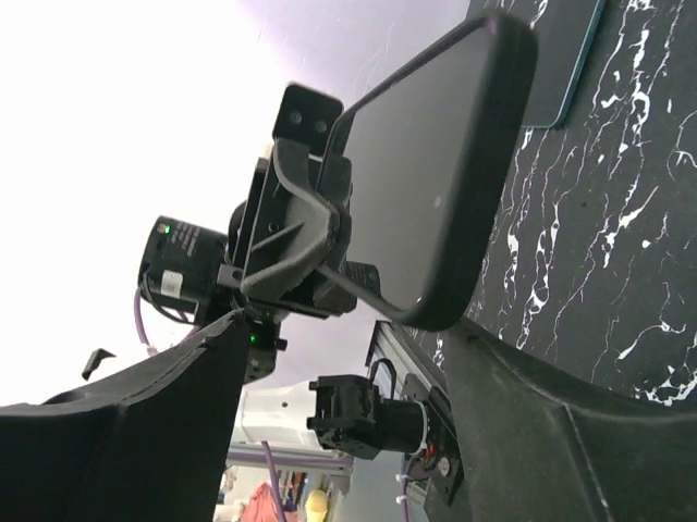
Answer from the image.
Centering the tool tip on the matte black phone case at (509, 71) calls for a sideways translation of 3.4cm to the right.
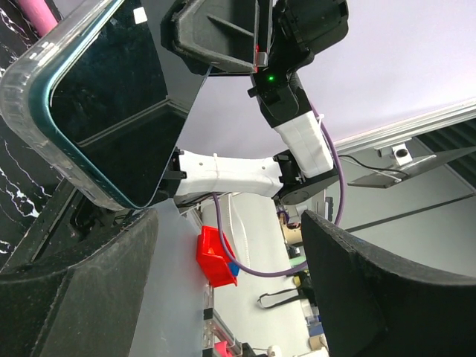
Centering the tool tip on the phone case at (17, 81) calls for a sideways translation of 6.2cm to the left.
